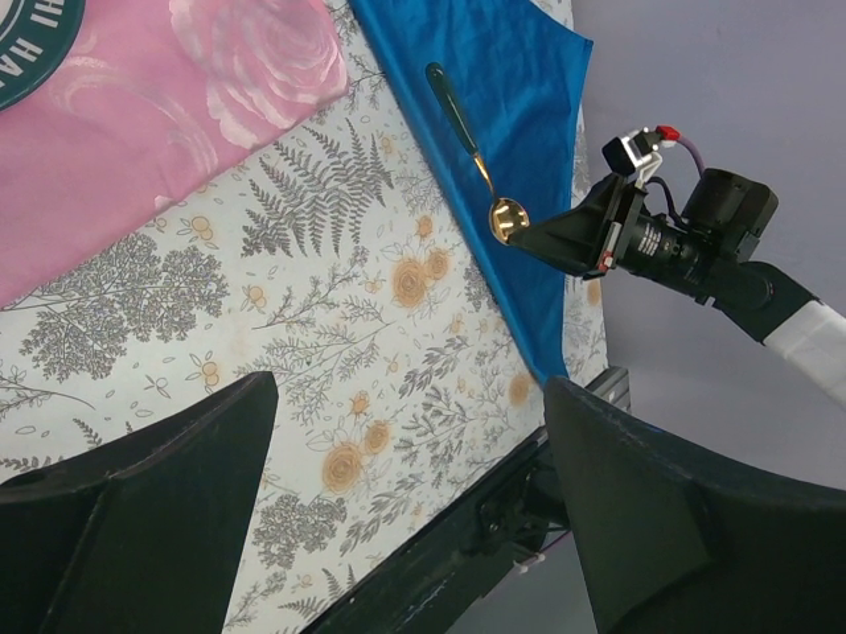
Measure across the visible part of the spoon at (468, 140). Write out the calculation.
Real size ≈ 17.0 cm
Endpoints: (430, 64), (513, 231)
Size in pixels = √((513 - 430)² + (231 - 64)²) = 186 px
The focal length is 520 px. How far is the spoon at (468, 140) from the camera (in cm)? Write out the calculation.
Distance from the camera = focal length · real size / size in pixels = 520 · 17.0 / 186 = 47.5 cm
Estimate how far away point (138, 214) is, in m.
0.296
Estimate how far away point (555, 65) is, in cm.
62.5
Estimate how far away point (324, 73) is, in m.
0.366
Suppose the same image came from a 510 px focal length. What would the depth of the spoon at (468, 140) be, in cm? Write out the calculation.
Distance from the camera = focal length · real size / size in pixels = 510 · 17.0 / 186 = 46.6 cm
